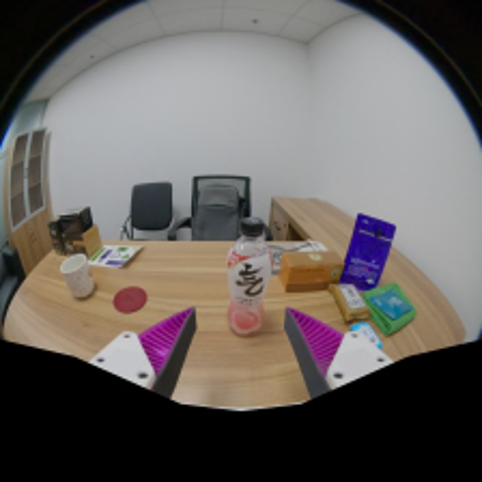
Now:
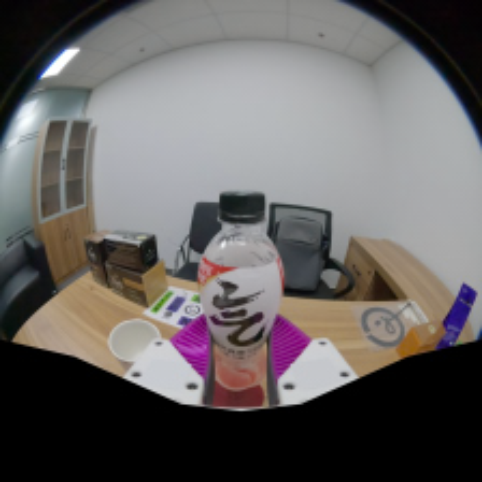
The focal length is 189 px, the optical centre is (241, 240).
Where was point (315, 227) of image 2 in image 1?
[231, 191]
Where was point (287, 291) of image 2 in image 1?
hidden
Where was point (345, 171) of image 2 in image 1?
[267, 140]
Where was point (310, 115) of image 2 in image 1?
[233, 94]
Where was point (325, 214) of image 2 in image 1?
[244, 179]
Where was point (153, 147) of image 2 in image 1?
[97, 142]
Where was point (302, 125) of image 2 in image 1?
[225, 105]
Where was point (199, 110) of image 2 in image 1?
[134, 104]
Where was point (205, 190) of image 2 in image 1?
[141, 173]
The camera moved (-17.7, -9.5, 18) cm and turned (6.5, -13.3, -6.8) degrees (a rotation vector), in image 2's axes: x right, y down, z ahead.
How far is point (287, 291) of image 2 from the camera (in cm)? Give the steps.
Match in image 1: hidden, so can't triangulate
Depth ≈ 103.5 cm
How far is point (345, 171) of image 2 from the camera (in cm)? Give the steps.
Match in image 1: (267, 140)
Lens distortion: too large to triangulate
Depth ≈ 129.3 cm
